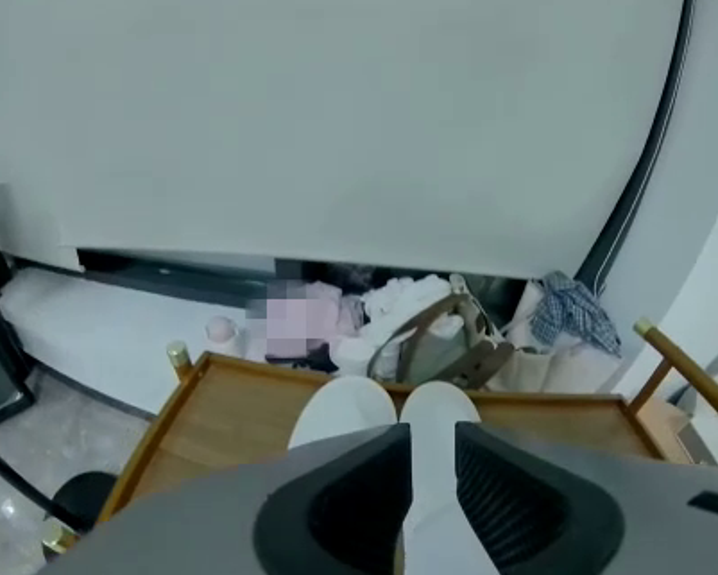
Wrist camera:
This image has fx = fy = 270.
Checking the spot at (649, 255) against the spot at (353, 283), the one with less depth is the spot at (649, 255).
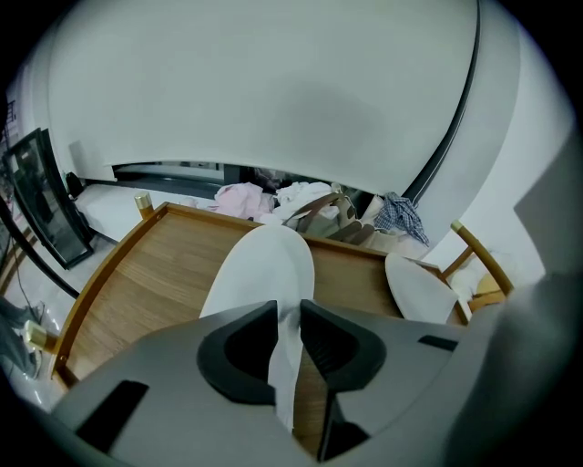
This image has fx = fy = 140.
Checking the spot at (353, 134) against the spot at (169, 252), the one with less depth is the spot at (169, 252).
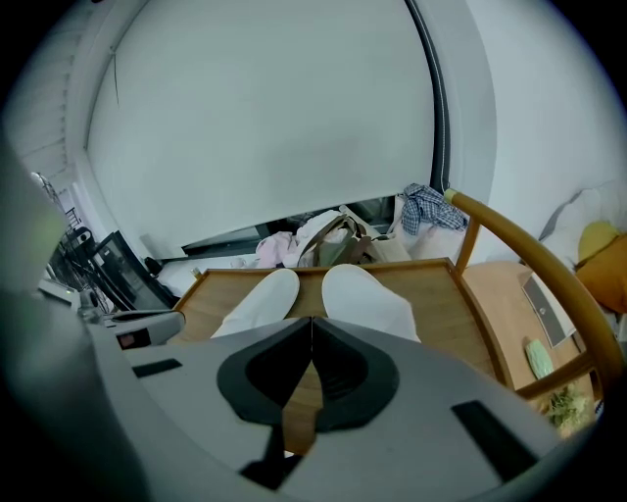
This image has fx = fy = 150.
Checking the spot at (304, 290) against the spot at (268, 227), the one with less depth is the spot at (304, 290).
